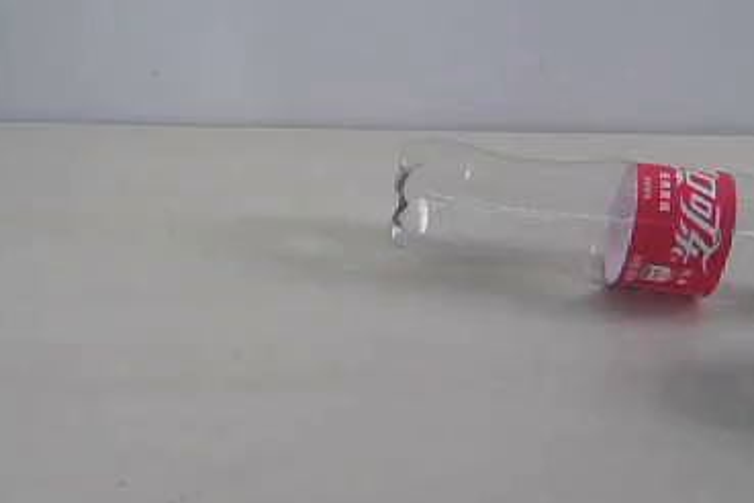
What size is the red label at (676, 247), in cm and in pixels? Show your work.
Real size ≈ 5.8 cm
Edge pixels: (668, 290), (691, 170)
Size in the image = sqrt((691 - 668)^2 + (290 - 170)^2) = 122 px
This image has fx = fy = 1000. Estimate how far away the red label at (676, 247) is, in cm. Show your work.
Distance = focal length * real size / size in the image = 1000 * 5.8 / 122 = 47.5 cm
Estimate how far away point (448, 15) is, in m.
0.630
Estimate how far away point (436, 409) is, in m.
0.430
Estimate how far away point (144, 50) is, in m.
0.632
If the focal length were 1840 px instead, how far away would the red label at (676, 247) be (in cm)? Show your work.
Distance = focal length * real size / size in the image = 1840 * 5.8 / 122 = 87.5 cm
